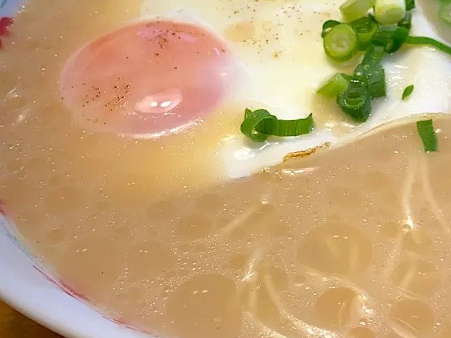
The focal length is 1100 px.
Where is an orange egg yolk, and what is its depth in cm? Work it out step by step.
Position in the image: (147, 77)
Opposite edges: (61, 93), (229, 63)
Size in pixels = sqrt((229 - 61)^2 + (93 - 63)^2) = 171 px
Actual size ≈ 4.2 cm
Distance from the camera = focal length * actual size / size in pixels = 1100 * 4.2 / 171 = 27.0 cm
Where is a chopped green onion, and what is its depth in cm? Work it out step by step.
Position in the image: (273, 125)
Opposite edges: (242, 125), (313, 126)
Size in pixels = sqrt((313 - 242)^2 + (126 - 125)^2) = 71 px
Actual size ≈ 1.7 cm
Distance from the camera = focal length * actual size / size in pixels = 1100 * 1.7 / 71 = 26.3 cm
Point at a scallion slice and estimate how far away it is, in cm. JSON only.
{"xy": [436, 45], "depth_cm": 27.6}
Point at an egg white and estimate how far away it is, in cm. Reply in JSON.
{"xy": [293, 48], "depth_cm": 27.9}
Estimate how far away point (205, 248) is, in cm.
24.2
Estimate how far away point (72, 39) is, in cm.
28.4
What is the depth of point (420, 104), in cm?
26.7
